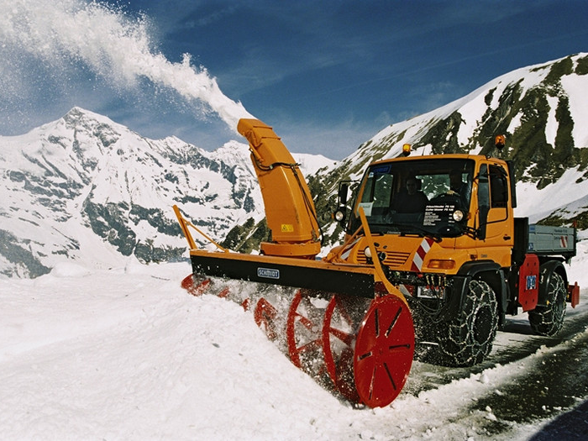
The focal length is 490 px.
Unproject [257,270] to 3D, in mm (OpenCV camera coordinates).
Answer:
(-483, 666, 6471)

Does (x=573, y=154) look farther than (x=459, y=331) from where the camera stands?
Yes

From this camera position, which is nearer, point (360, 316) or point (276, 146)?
point (360, 316)

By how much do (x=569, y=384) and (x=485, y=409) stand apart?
167cm

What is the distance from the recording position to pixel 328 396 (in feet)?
17.7

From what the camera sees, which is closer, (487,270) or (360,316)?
(360,316)

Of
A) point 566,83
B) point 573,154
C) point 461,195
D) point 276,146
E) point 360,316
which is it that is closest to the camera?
point 360,316

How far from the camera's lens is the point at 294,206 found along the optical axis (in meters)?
8.49

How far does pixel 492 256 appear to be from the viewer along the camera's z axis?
23.9 ft

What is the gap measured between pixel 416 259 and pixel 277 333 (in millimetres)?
2023

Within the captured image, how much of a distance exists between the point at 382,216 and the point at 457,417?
2.98 m

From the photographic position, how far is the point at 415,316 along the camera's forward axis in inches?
264

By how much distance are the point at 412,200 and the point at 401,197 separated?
162 mm

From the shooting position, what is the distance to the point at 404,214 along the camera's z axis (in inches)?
277

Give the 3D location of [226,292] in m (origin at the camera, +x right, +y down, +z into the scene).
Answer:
(-0.97, 1.03, 7.00)

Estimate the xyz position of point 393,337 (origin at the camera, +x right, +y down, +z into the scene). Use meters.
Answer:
(1.09, 1.28, 5.37)

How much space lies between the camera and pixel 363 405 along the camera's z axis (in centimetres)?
527

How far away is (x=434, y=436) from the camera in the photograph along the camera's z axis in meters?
4.70

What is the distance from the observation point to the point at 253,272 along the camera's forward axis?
6.54 meters

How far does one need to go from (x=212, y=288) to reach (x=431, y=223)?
3.26 m

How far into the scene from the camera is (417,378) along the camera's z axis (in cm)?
630

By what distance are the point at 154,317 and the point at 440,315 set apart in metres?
3.81

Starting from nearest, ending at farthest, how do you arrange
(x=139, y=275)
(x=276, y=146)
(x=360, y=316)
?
(x=360, y=316), (x=276, y=146), (x=139, y=275)
